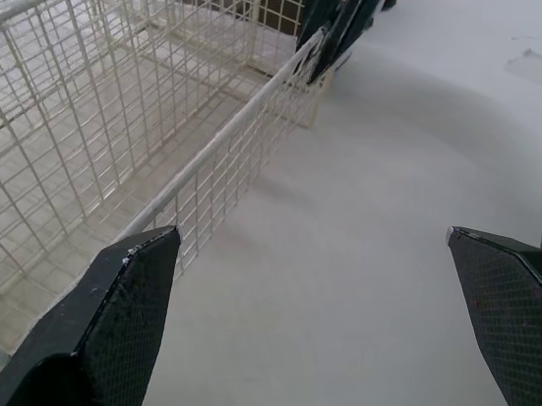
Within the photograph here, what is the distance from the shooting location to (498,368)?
7.8 cm

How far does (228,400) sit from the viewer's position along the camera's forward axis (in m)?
0.196

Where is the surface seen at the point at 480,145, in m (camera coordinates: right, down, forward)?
(0.181, -0.049, 0.329)

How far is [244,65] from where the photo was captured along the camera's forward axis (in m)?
0.349

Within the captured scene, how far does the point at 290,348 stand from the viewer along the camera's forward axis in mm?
215

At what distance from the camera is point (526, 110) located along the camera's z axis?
368 mm

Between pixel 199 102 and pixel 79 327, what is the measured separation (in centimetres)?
28.1

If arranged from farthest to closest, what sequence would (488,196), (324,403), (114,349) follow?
(488,196) → (324,403) → (114,349)

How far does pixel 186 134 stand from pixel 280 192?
0.087m

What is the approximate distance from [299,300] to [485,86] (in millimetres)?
304

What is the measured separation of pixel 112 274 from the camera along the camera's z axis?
0.223 ft

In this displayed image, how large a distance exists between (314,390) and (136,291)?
0.533ft

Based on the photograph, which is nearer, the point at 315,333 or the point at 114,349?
the point at 114,349

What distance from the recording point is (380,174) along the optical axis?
0.973 feet

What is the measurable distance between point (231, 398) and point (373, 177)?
0.182m

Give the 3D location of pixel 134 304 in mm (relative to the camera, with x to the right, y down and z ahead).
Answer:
(-25, 18, 70)

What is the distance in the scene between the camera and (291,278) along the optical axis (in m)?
0.240

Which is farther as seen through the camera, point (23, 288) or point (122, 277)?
point (23, 288)

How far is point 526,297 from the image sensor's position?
0.225 ft

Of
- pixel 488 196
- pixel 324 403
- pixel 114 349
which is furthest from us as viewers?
pixel 488 196

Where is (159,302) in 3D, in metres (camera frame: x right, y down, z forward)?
(-0.024, 0.021, 0.084)

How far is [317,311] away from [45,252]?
165 millimetres
